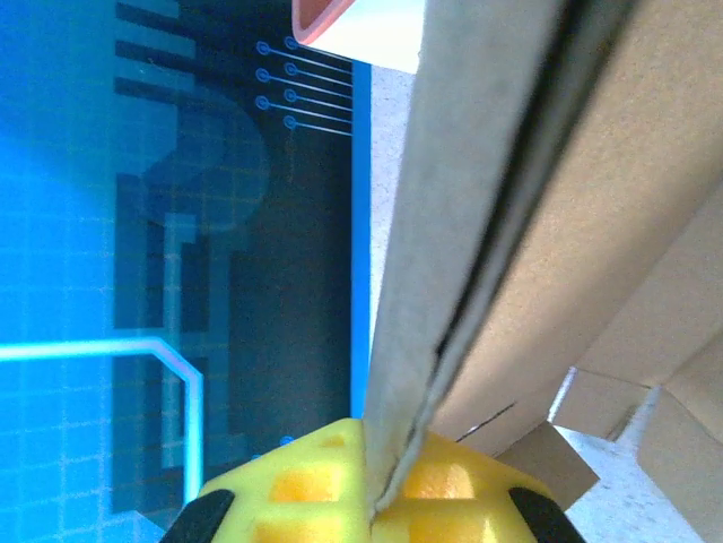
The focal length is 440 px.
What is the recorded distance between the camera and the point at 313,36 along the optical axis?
257 millimetres

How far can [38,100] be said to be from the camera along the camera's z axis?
0.46 meters

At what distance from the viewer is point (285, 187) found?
23.32 inches

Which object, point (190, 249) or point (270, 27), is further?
point (270, 27)

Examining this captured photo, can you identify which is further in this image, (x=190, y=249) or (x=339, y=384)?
(x=339, y=384)

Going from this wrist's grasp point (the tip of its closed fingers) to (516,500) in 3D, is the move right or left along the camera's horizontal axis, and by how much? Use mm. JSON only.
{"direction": "right", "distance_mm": 20}

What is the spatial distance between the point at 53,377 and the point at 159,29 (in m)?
0.41

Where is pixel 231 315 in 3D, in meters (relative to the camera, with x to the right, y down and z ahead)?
(-0.165, 0.049, 0.552)

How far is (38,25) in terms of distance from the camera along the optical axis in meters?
0.46

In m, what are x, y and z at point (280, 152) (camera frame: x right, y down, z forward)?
(-0.110, -0.165, 0.589)

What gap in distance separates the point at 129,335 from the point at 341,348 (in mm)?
273

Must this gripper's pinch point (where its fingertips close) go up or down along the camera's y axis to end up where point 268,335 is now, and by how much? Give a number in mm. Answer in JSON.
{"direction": "down", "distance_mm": 43}

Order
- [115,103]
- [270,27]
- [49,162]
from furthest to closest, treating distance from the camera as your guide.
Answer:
[270,27]
[115,103]
[49,162]

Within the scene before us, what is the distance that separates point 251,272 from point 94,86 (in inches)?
10.55

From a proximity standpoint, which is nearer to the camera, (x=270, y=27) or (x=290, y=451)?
(x=290, y=451)

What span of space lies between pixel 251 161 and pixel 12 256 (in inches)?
10.89

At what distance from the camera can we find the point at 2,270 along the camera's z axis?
43.8cm

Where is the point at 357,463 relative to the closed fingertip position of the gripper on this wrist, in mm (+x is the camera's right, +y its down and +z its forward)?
(-2, -5, -22)

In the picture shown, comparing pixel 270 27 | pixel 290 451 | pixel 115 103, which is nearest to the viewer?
pixel 290 451

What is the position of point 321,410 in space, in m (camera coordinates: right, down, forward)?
(-0.058, 0.186, 0.613)

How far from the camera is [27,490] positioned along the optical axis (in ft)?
1.46

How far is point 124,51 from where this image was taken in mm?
498

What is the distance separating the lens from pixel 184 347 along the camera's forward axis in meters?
0.52

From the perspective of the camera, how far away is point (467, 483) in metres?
0.07

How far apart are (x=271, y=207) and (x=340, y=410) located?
29.7 centimetres

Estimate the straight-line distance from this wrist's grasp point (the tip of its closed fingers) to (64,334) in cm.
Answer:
48.9

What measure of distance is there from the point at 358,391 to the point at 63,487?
35.5 cm
